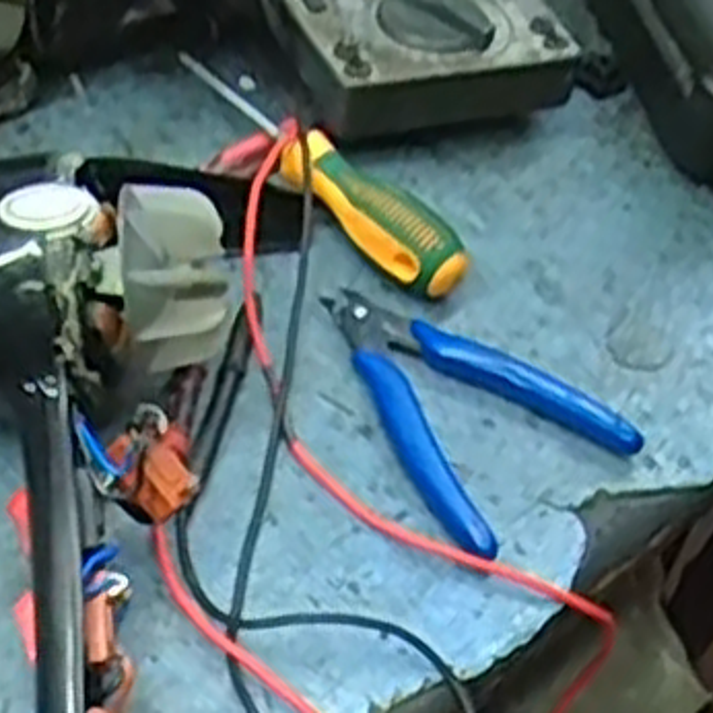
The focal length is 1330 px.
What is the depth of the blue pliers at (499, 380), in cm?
46.6
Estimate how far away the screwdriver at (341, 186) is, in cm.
52.5
